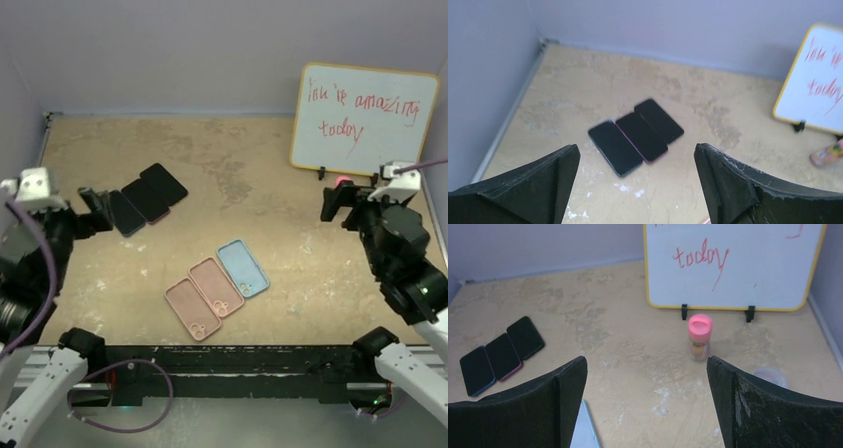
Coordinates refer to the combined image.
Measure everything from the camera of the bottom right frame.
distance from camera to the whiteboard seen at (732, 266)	432 millimeters
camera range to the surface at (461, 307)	685 millimeters
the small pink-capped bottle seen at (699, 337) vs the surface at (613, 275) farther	the surface at (613, 275)
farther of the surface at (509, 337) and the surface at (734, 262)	the surface at (509, 337)
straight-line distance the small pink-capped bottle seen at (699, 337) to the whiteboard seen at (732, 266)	196 millimeters
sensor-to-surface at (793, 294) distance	424 millimeters
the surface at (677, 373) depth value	441 millimeters
